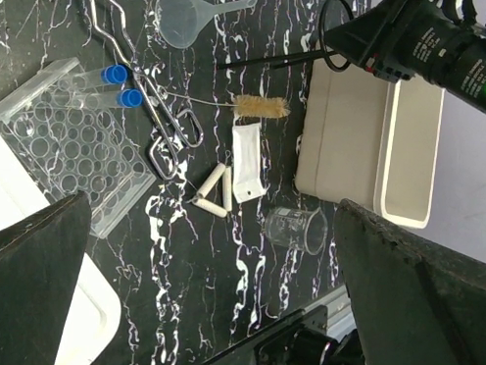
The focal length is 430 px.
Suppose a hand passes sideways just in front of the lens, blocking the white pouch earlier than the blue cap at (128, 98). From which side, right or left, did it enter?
Right
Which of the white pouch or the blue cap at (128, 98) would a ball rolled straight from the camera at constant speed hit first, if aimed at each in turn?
The blue cap
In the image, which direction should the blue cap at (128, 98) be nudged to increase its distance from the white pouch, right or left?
Left
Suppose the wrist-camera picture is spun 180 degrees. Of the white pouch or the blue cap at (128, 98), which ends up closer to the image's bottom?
The blue cap
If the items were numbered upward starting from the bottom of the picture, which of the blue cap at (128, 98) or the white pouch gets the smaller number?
The white pouch
